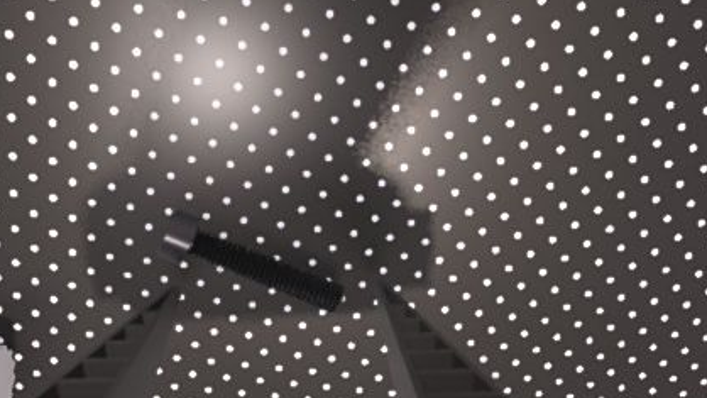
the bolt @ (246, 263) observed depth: 16.9 centimetres
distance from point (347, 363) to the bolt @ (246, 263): 5.6 centimetres
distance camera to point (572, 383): 20.9 centimetres
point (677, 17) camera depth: 17.1 centimetres
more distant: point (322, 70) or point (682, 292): point (682, 292)
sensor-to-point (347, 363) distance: 19.7 centimetres
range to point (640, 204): 18.9 centimetres
